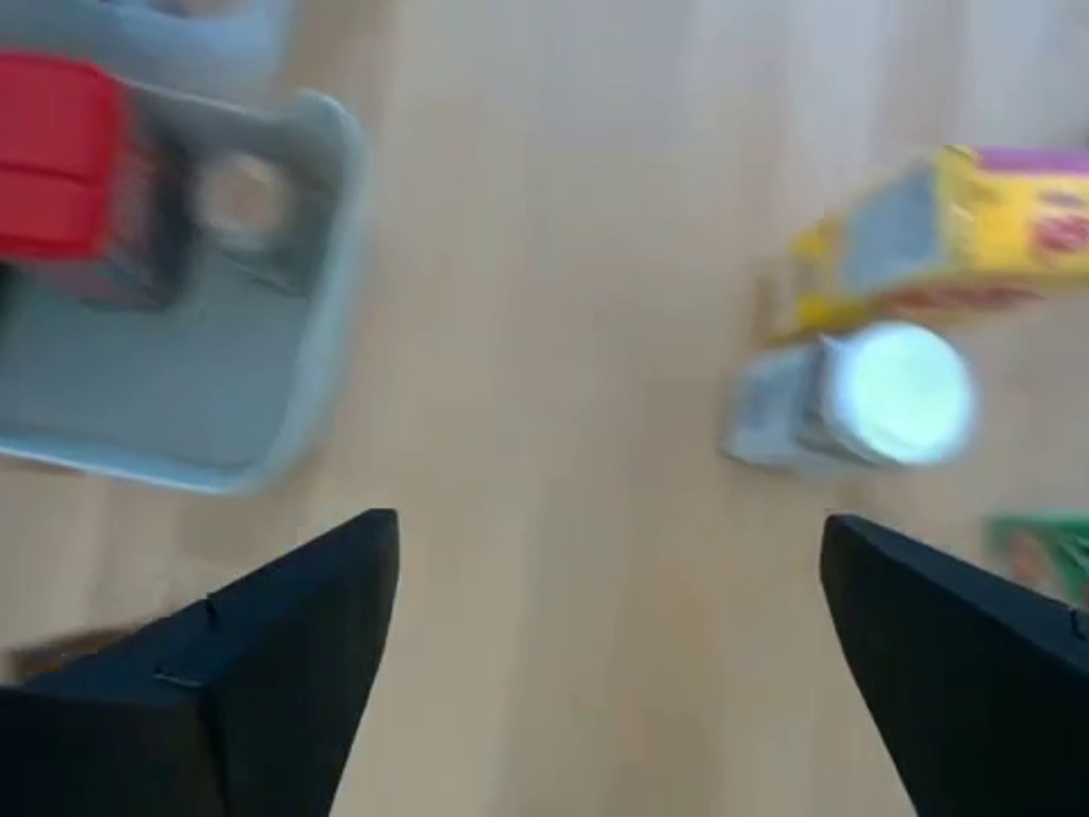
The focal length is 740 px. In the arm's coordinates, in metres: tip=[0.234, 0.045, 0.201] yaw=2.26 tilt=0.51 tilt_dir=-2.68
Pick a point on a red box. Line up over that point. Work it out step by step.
Red box: at (28, 155)
Spot straight below the gripper: (504, 532)
Offset right in the picture ≈ -0.158 m
Offset up in the picture ≈ 0.118 m
Picture right, in the arm's axes = (cos(yaw), sin(yaw)) = (cos(2.26), sin(2.26)) = (-0.636, 0.772)
Picture up, in the arm's axes = (-sin(yaw), cos(yaw)) = (-0.772, -0.636)
Move = offset right × picture right + offset up × picture up = -0.158 × (-0.636, 0.772) + 0.118 × (-0.772, -0.636) = (0.009, -0.197) m
Target = tip + move = (0.234, 0.045) + (0.009, -0.197) = (0.243, -0.152) m
Distance to move = √(0.009² + (-0.197)²) = 0.197 m
Already lined up (within 0.02 m)? 0.197 ≥ 0.02, so no
